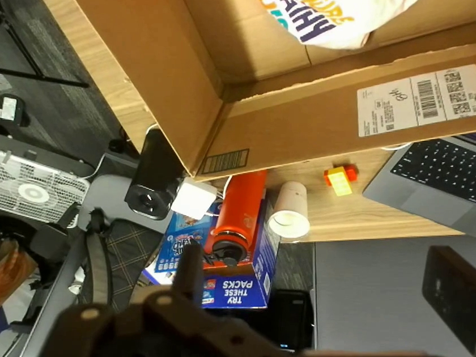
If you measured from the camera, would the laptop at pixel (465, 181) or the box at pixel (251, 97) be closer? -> The box is closest.
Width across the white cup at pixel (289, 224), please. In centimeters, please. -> Roughly 7.1 centimeters.
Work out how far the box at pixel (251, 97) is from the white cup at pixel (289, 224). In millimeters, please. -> Somewhere around 311 millimeters.
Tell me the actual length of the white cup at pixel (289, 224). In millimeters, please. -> close to 125 millimeters
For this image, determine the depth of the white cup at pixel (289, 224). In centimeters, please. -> 89.5 centimeters from the camera.
